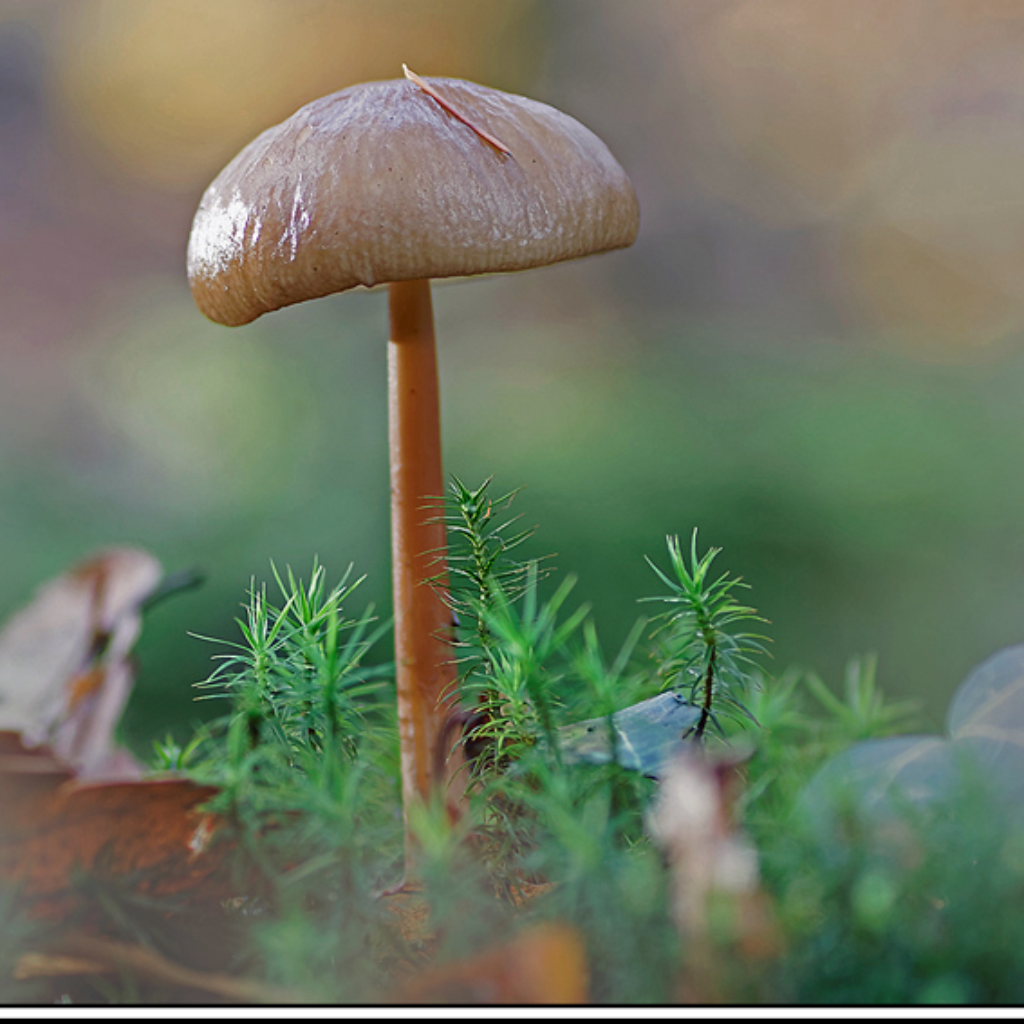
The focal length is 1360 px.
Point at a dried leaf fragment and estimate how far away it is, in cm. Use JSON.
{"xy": [710, 871], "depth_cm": 9.5}
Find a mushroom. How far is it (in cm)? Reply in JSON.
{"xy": [407, 233], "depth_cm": 12.8}
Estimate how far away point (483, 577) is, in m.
0.14
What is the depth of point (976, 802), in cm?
10.6
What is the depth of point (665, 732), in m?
0.12
